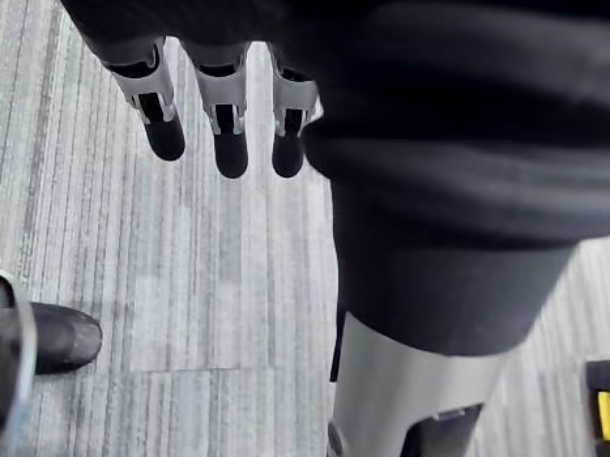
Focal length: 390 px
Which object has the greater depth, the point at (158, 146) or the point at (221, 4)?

point at (158, 146)

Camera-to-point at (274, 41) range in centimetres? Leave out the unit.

7.1

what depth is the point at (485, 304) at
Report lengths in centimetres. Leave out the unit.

6.5

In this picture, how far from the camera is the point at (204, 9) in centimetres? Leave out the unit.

7.4

